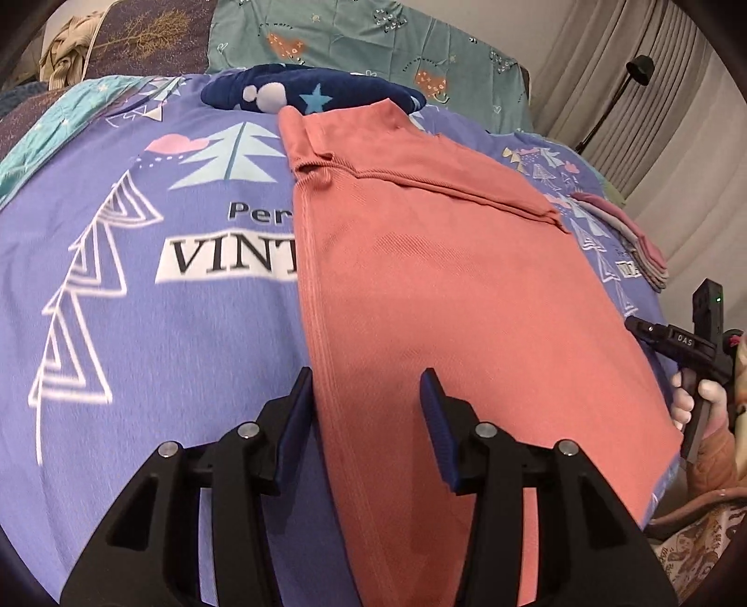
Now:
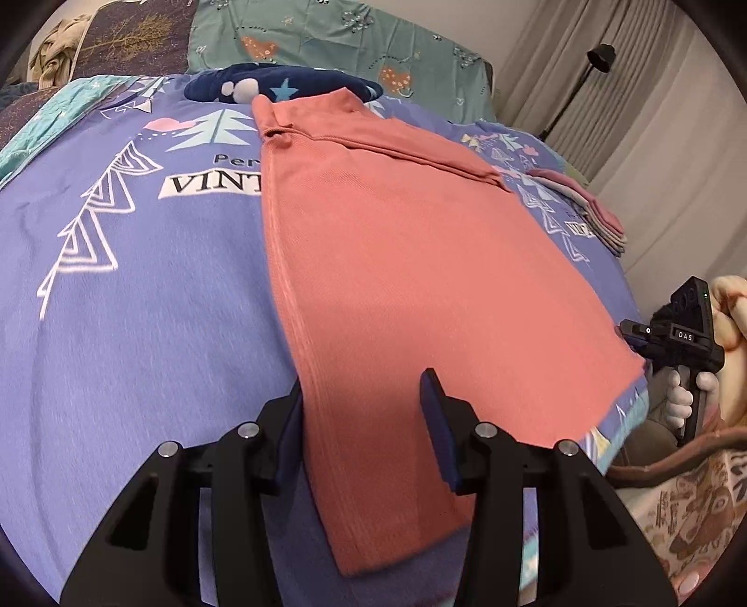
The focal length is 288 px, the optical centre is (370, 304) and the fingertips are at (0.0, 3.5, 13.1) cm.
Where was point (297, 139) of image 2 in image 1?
[339, 176]
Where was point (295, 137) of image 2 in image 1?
[336, 174]
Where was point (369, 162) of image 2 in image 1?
[429, 209]
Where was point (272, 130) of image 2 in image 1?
[307, 164]
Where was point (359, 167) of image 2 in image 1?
[420, 220]
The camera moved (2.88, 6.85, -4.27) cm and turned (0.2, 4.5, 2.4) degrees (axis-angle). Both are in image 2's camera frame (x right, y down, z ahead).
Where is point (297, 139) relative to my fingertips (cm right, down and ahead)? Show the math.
In image 1: (339, 176)
Lens distortion: too large to triangulate
Depth by eye ≈ 24.7 cm
Right of the camera ≈ -7.2 cm
Down from the camera ≈ -16.5 cm
From the fingertips = (right, down, depth) − fingertips = (-7.2, -16.5, 24.7) − (0.0, 3.5, 13.1) = (-7.2, -20.0, 11.6) cm
Between the fingers? no
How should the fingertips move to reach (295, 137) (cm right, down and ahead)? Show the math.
In image 1: (336, 174)
Lens distortion: too large to triangulate
Depth by eye ≈ 24.7 cm
Right of the camera ≈ -7.5 cm
Down from the camera ≈ -16.7 cm
From the fingertips = (right, down, depth) − fingertips = (-7.5, -16.7, 24.7) − (0.0, 3.5, 13.1) = (-7.5, -20.2, 11.6) cm
Between the fingers? no
